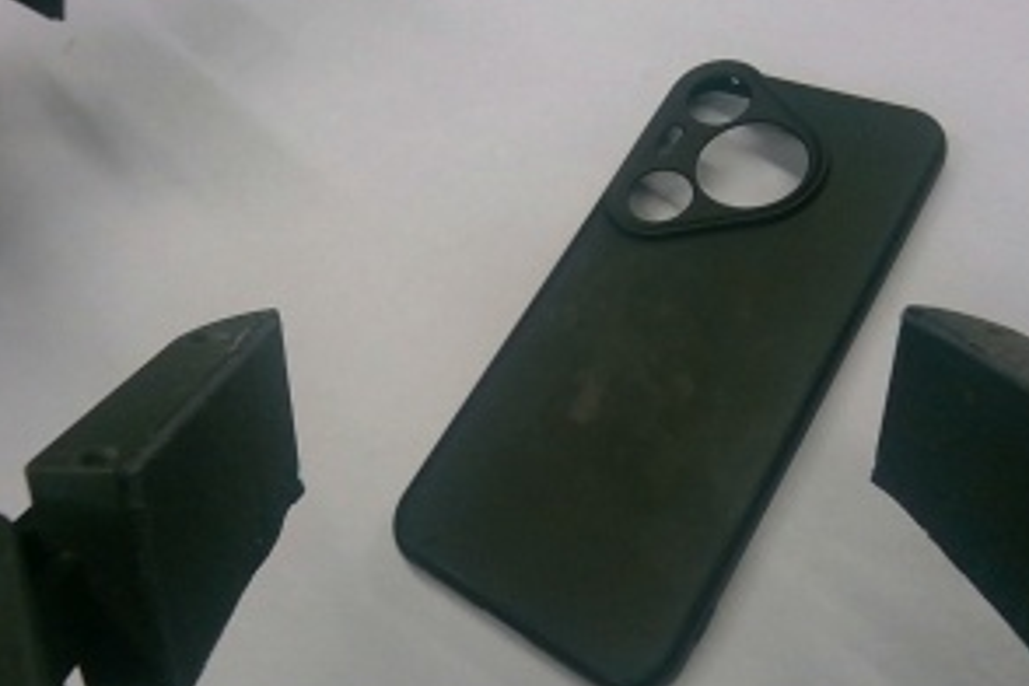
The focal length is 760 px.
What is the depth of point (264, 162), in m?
0.274
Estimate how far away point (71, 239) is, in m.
0.289
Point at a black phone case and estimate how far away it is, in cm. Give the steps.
Location: (680, 376)
Endpoints: (552, 274), (807, 427)
Apparent span = √((807 - 552)² + (427 - 274)²) = 297 px
Physical span ≈ 7.5 cm
Depth = focal length · physical span / apparent span = 760 · 7.5 / 297 = 19.2 cm
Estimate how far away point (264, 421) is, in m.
0.091
